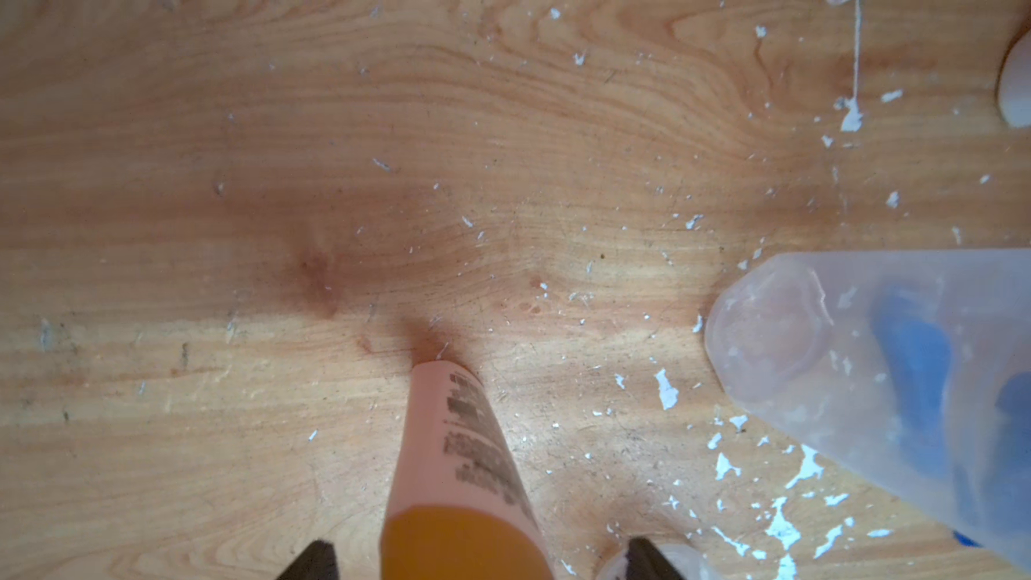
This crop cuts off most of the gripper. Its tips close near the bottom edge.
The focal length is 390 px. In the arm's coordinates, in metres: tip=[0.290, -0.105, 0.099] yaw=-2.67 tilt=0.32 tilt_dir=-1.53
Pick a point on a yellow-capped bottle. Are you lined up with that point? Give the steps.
Yellow-capped bottle: at (459, 459)
Going straight down, the gripper lands at: (454, 418)
Error right in the image ≈ -0.005 m
Error up in the image ≈ 0.025 m, after correcting for the viewing angle (in raw pixels, the point is below the landing spot)
Image right, in the arm's axes = (cos(yaw), sin(yaw)) = (cos(-2.67), sin(-2.67)) = (-0.891, -0.454)
Image up, in the arm's axes = (-sin(yaw), cos(yaw)) = (0.454, -0.891)
Move = error right × image right + error up × image up = -0.005 × (-0.891, -0.454) + 0.025 × (0.454, -0.891) = (0.016, -0.020) m
Target = tip + move = (0.290, -0.105) + (0.016, -0.020) = (0.306, -0.125) m
Length of the move = √(0.016² + (-0.020)²) = 0.026 m
Lined up (within 0.02 m)? 0.026 ≥ 0.02, so no
